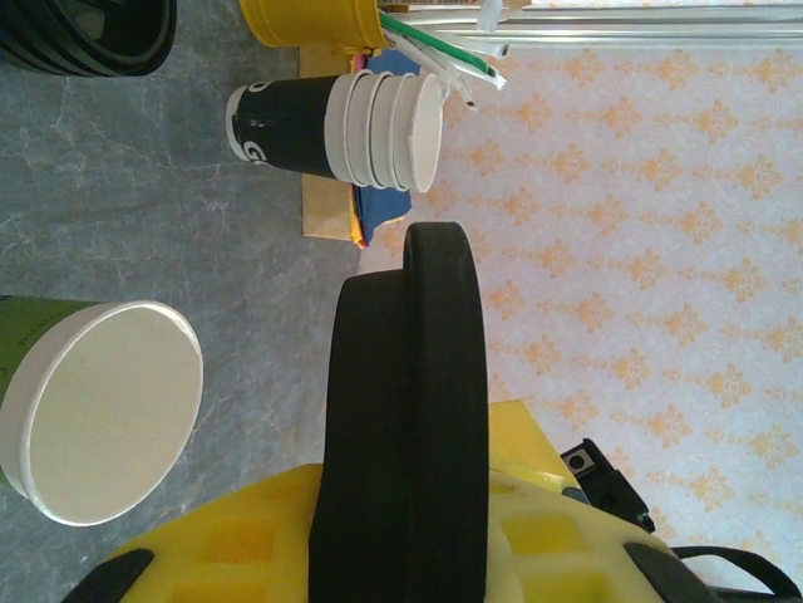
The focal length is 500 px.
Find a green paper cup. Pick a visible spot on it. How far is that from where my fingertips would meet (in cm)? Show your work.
Where the fingertips would meet: pixel (401, 485), depth ≈ 9.4 cm
Green paper cup: pixel (102, 380), depth ≈ 19.9 cm
Forward = object depth − fingertip depth = 19.9 − 9.4 = 10.5 cm
Right of the fingertips ≈ -12.1 cm
Down from the fingertips ≈ -0.3 cm
Straight-line distance = √(forward² + right² + down²) = √(10.5² + (-12.1)² + (-0.3)²) = 16.0 cm
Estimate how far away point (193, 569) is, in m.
0.06
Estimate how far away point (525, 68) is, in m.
0.74
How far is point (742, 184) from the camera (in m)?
0.66
